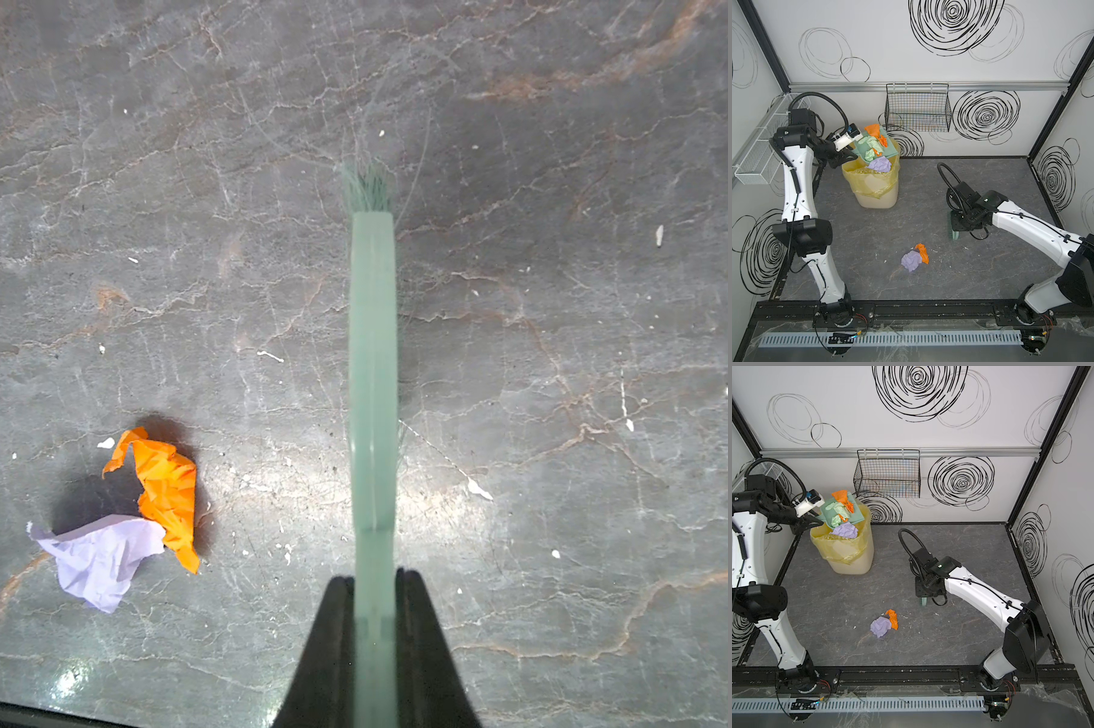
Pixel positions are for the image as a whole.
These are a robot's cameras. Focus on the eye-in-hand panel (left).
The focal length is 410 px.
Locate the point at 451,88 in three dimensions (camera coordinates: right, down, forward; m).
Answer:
(0.043, -0.125, 0.197)

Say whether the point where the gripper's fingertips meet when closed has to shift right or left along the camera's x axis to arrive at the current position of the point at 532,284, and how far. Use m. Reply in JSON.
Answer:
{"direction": "right", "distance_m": 0.085}

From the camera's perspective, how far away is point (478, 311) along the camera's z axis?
21.1 cm

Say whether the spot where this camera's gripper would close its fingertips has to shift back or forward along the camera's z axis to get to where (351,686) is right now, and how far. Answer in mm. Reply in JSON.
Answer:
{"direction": "back", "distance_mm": 27}

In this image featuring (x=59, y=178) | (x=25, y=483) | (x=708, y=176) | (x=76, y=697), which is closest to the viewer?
(x=708, y=176)

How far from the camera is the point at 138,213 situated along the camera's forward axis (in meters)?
0.226

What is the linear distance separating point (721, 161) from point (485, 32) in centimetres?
12.4

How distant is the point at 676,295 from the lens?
197 mm

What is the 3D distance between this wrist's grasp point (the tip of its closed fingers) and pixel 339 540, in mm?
154

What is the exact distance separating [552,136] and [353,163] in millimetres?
97

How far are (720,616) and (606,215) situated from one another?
21.3 cm

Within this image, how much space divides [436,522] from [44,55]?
12.54 inches

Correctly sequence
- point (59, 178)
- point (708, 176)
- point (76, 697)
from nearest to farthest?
1. point (708, 176)
2. point (59, 178)
3. point (76, 697)

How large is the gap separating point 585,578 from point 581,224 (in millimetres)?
179

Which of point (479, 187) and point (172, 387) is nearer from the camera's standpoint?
point (479, 187)

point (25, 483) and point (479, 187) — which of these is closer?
point (479, 187)

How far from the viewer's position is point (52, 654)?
0.281m

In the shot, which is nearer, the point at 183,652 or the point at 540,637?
the point at 540,637

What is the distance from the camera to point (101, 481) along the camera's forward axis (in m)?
0.256

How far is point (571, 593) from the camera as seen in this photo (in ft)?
0.745

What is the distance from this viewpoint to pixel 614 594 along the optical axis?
22.4 centimetres

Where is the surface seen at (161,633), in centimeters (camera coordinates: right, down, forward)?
(-13.0, 16.3, 26.7)

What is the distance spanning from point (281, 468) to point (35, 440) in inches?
6.18

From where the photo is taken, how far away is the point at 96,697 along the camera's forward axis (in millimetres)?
281

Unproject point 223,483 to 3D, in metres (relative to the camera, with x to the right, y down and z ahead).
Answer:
(-0.084, 0.066, 0.245)

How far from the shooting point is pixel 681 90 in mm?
184

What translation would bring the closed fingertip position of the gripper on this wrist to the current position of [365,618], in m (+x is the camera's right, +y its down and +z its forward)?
(-0.001, -0.008, -0.022)
